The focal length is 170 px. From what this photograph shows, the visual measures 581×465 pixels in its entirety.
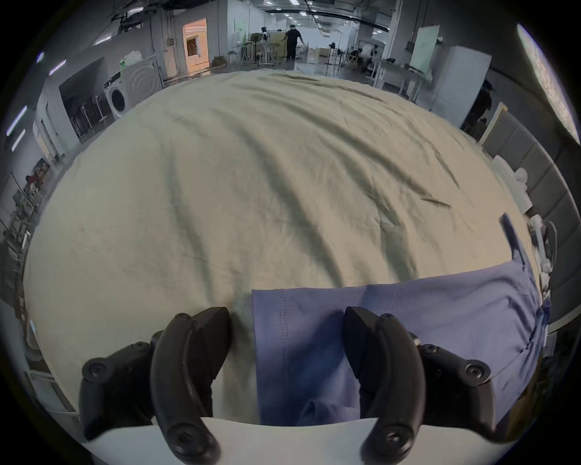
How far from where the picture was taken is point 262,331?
95mm

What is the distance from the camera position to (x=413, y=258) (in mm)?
115

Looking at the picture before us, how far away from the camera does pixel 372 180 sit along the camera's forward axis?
0.154 meters

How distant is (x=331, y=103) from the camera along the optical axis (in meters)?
0.271

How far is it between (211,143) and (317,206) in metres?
0.148

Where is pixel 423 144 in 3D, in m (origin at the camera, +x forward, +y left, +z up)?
(0.234, -0.253, 0.170)

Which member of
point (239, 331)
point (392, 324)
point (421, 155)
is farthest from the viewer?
point (421, 155)

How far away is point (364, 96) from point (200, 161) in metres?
0.472

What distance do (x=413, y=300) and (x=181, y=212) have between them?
0.208 metres

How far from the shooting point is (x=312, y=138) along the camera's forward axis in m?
0.184

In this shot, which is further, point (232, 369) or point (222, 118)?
point (222, 118)

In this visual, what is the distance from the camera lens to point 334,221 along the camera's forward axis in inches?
4.99

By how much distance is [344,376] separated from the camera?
8.6cm

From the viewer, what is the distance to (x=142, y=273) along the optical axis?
97mm

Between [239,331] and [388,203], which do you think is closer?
[239,331]

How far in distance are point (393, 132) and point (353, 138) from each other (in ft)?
0.377

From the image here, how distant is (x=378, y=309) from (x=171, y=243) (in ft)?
0.543

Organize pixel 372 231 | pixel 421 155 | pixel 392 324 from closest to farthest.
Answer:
pixel 392 324, pixel 372 231, pixel 421 155

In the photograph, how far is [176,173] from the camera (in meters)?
0.146

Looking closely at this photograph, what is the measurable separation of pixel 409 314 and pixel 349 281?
71 millimetres

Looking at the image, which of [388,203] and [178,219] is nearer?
[178,219]

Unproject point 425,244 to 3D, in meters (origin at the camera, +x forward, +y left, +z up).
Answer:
(0.122, -0.119, -0.010)

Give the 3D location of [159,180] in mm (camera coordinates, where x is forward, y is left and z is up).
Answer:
(142, 139, 55)
